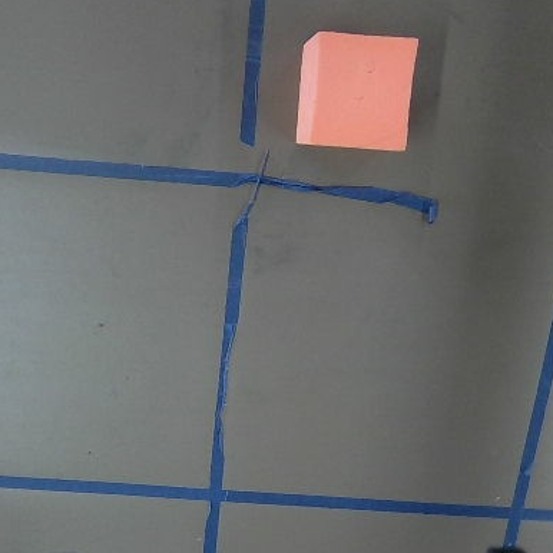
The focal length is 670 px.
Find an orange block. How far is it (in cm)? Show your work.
Location: (356, 75)
Opposite edges: (352, 146), (361, 35)
Apparent span = √((361 − 352)² + (146 − 35)²) = 111 px
Actual span ≈ 6.1 cm
Distance from the camera = focal length × actual span ÷ apparent span = 670 × 6.1 ÷ 111 = 36.8 cm
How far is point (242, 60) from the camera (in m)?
0.431
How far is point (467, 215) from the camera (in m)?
0.460
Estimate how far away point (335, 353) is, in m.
0.486
